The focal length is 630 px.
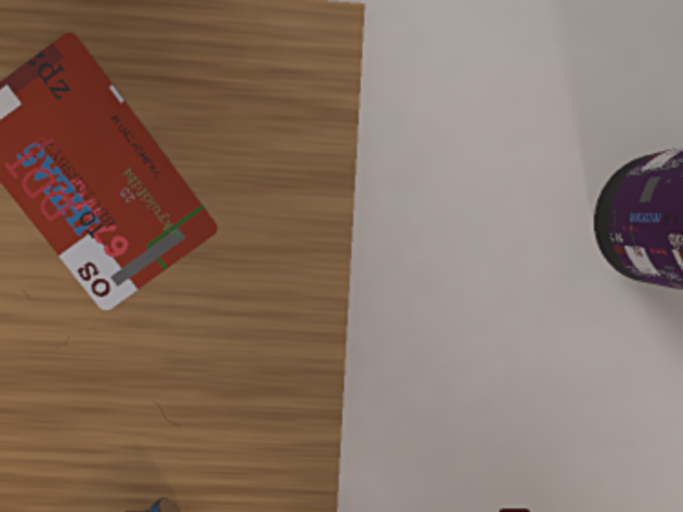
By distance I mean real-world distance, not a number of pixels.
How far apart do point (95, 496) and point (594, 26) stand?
0.262 metres

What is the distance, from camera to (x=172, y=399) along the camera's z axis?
243 millimetres

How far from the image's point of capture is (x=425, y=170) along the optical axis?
0.240 metres

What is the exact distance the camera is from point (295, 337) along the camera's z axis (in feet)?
0.794

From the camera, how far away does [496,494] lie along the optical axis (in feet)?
0.809

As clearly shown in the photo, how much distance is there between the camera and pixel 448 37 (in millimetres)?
238

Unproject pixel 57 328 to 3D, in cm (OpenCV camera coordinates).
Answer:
(-10.7, 2.8, 24.2)

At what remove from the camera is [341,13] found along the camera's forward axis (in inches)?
9.30

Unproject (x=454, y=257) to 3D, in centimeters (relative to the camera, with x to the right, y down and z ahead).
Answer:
(4.4, 0.1, 24.2)

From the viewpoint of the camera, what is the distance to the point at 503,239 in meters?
0.242

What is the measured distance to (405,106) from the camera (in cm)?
23.9

